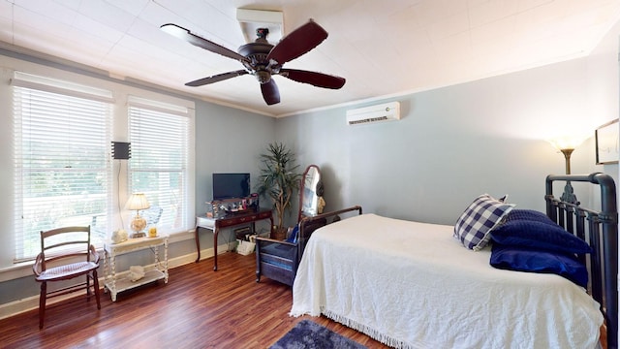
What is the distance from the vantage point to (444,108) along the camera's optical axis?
3.06 metres

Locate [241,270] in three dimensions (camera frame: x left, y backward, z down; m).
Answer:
(0.89, -3.19, 1.26)

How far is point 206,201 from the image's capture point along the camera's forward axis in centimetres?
371

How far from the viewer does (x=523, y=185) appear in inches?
102

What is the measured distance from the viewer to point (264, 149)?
15.1ft

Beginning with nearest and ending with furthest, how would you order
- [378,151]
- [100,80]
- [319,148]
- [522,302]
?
[522,302]
[100,80]
[378,151]
[319,148]

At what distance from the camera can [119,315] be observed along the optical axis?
2.20 metres

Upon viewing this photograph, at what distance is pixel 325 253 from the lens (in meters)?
2.20

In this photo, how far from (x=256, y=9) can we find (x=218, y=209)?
276 cm

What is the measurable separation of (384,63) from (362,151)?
149 centimetres

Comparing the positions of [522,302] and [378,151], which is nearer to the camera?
[522,302]

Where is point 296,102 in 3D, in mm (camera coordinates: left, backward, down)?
(206, -3834, -1135)

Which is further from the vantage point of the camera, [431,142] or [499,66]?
[431,142]

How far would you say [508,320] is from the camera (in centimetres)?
139

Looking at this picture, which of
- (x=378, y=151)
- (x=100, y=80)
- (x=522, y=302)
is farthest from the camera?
(x=378, y=151)

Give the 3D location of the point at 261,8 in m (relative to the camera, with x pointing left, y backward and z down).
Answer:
(0.32, -1.61, -1.10)

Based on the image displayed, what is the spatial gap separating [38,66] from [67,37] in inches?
25.6

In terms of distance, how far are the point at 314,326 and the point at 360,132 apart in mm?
2680

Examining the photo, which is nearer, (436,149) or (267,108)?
(436,149)

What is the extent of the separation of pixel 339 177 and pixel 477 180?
1.87 meters

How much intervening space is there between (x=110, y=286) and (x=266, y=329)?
178 centimetres

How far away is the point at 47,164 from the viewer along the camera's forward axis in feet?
7.82

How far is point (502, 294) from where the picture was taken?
1.41 meters
